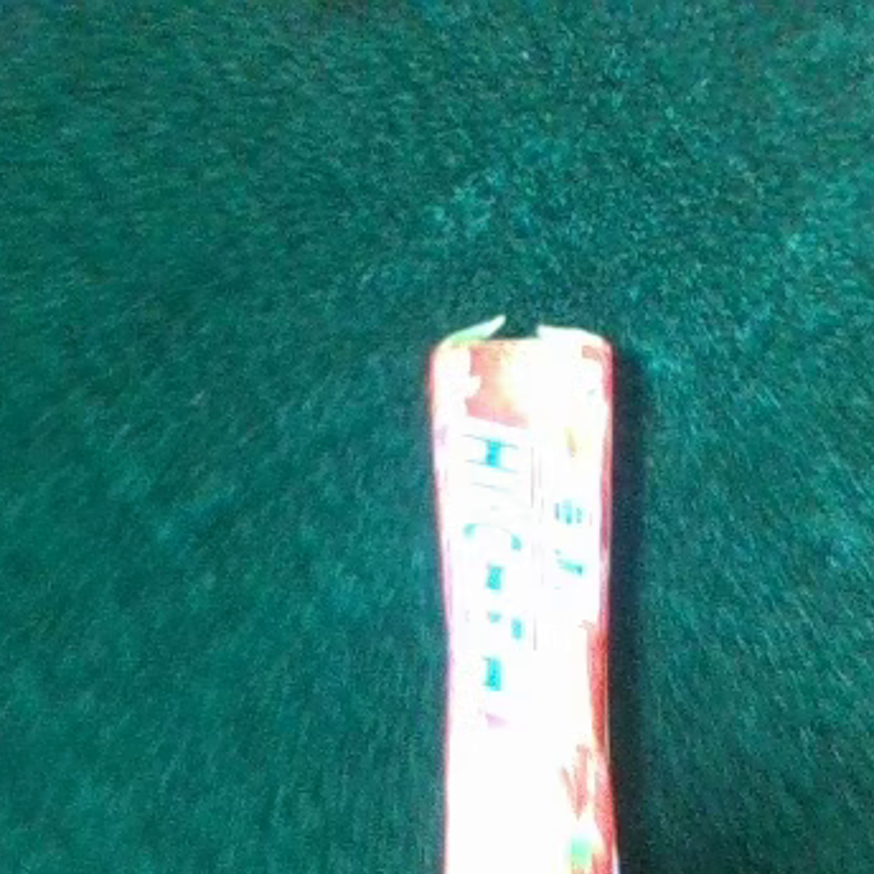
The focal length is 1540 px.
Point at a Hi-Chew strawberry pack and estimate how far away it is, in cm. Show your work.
Position in the image: (522, 407)
Edge pixels: (448, 724), (605, 721)
Size in the image = √((605 - 448)² + (724 - 721)²) = 157 px
True size ≈ 2.6 cm
Distance from the camera = focal length · true size / size in the image = 1540 · 2.6 / 157 = 25.5 cm
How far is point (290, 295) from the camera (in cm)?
28.5
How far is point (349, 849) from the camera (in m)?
0.276
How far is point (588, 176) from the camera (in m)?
0.278
